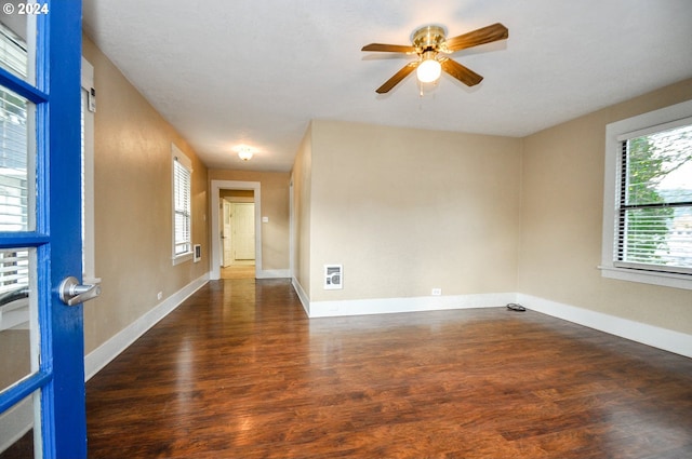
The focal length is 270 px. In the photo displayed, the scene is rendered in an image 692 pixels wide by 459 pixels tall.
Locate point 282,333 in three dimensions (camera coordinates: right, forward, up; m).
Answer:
(-0.68, 2.93, -1.11)

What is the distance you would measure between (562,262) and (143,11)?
478 centimetres

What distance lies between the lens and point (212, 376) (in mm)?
2076

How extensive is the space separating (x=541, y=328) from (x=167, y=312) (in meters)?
4.54

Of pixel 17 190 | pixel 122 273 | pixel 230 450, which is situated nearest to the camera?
pixel 17 190

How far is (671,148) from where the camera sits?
2.60 meters

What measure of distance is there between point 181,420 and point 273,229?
202 inches

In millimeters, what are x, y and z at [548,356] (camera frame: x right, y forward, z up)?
(1810, 2449, -1139)

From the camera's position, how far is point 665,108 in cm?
261

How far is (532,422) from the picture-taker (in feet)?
5.30

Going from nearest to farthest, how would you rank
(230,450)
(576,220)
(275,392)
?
(230,450) < (275,392) < (576,220)

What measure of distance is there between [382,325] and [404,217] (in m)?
1.44

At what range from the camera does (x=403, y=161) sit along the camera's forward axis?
371cm

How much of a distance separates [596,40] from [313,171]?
8.91 ft

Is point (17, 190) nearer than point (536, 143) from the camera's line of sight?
Yes

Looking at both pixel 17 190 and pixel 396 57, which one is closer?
pixel 17 190

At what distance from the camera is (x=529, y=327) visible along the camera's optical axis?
125 inches

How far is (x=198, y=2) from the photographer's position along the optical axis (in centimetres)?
166

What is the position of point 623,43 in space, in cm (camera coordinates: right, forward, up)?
(205, 203, 138)

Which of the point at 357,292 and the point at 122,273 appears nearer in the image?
the point at 122,273

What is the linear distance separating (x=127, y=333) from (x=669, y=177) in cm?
529

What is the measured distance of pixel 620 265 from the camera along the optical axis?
116 inches

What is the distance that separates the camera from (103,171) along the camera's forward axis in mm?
2189
